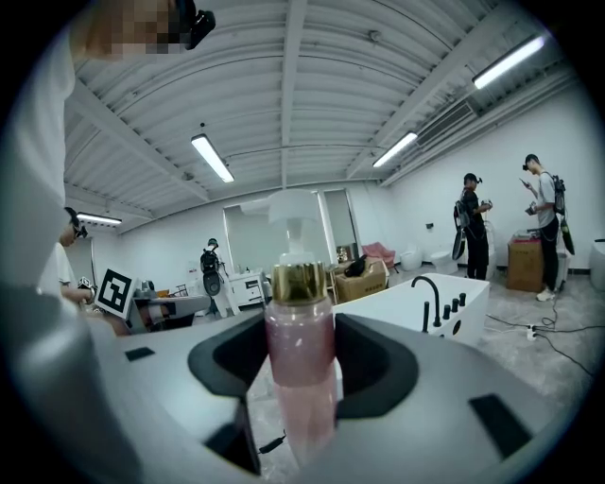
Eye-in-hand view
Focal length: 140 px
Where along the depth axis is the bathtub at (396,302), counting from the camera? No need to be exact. 121 centimetres
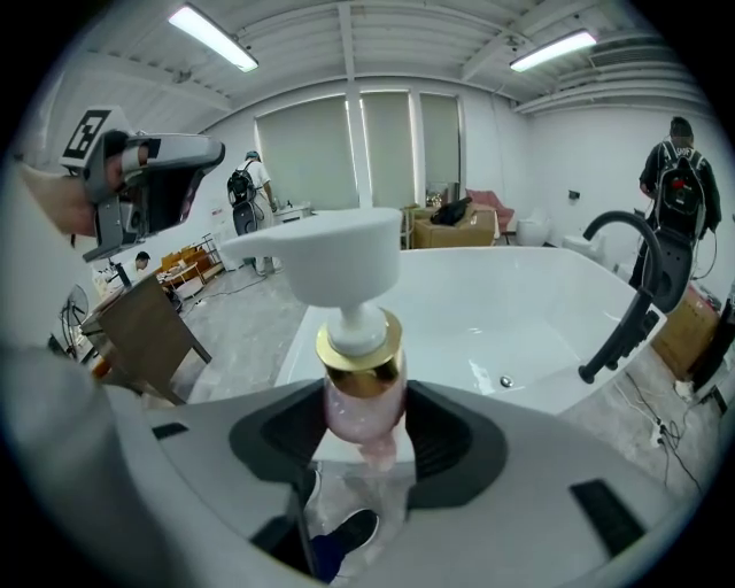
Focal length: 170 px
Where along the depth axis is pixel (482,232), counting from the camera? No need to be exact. 163 centimetres
